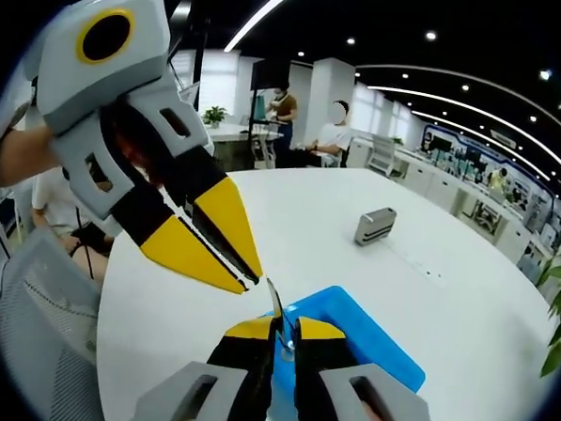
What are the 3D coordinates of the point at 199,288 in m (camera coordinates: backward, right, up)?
(-0.260, -0.120, -0.113)

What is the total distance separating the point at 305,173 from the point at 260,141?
1.400 meters

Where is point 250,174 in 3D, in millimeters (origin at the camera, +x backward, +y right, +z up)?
(-720, -111, 134)

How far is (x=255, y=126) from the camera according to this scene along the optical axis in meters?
2.064

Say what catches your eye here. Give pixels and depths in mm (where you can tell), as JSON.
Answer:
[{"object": "thin metal tweezers", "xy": [274, 304]}, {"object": "small grey box", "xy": [376, 225], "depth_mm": 378}]

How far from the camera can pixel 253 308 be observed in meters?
0.243

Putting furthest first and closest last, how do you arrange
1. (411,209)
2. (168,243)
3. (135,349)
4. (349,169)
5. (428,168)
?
(428,168), (349,169), (411,209), (135,349), (168,243)

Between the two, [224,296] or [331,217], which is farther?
[331,217]

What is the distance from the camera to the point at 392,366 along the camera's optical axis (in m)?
0.141

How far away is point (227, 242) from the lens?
0.085 m

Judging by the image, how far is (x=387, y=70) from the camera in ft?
9.292

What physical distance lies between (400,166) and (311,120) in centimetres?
183.5

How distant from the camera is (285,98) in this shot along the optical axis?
1.978 m

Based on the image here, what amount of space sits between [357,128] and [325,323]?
16.707ft

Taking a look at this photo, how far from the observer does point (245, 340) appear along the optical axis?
7.3 centimetres

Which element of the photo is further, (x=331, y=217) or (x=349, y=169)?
(x=349, y=169)

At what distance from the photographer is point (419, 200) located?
712 millimetres

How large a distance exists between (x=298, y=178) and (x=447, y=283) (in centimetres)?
59.6
